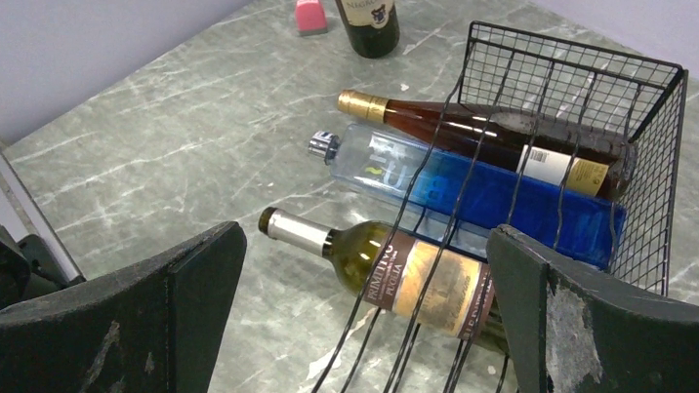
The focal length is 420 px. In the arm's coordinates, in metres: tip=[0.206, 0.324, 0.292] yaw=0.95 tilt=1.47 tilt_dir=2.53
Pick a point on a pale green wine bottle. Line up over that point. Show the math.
Pale green wine bottle: pixel (419, 281)
Spot straight below the gripper: (391, 376)
Gap right in the image ≈ 0.026 m
Gap up in the image ≈ 0.059 m
Image right, in the arm's axes = (cos(yaw), sin(yaw)) = (cos(0.95), sin(0.95)) = (0.582, 0.813)
Image up, in the arm's axes = (-sin(yaw), cos(yaw)) = (-0.813, 0.582)
Move = gap right × image right + gap up × image up = 0.026 × (0.582, 0.813) + 0.059 × (-0.813, 0.582) = (-0.033, 0.055) m
Target = tip + move = (0.206, 0.324) + (-0.033, 0.055) = (0.173, 0.379) m
Distance to move = √((-0.033)² + 0.055²) = 0.064 m
Lined up before the move (within 0.02 m)? 0.064 ≥ 0.02, so no
